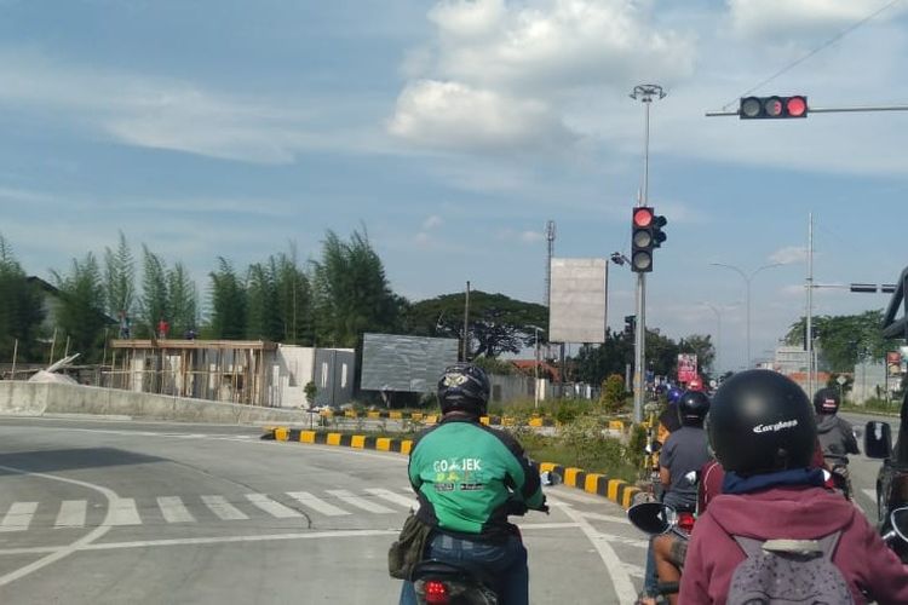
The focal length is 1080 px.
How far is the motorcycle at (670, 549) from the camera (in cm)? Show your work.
Opposite edges: (660, 502), (660, 604)
Physical size ≈ 37.2 cm
Apparent size = 604 − 502 = 102 px
Distance from the camera = focal length × physical size / apparent size = 1080 × 37.2 / 102 = 393.9 cm
